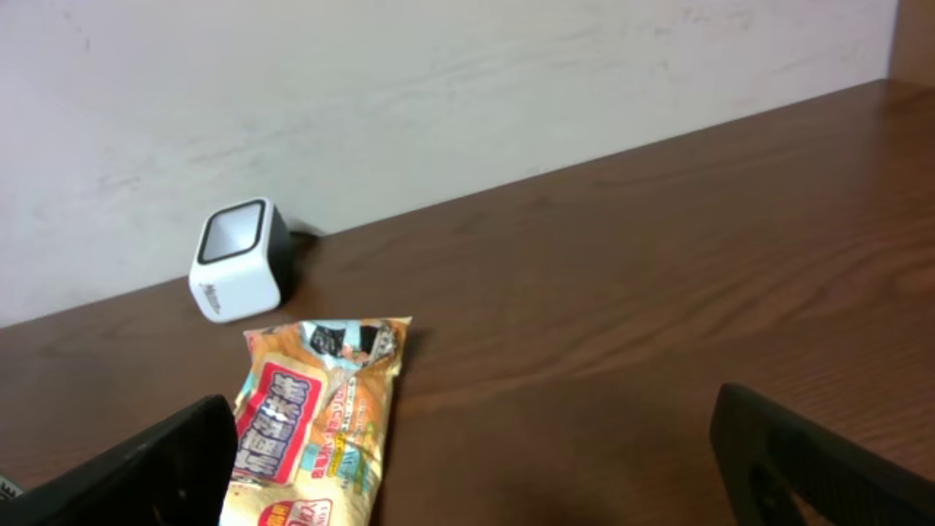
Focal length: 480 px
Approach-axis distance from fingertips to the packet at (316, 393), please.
About 0.176 meters along the axis.

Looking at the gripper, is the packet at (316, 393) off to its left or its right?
Confirmed: left.

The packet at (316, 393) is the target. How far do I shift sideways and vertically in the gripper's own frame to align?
It's 0.098 meters left and 0.139 meters down.

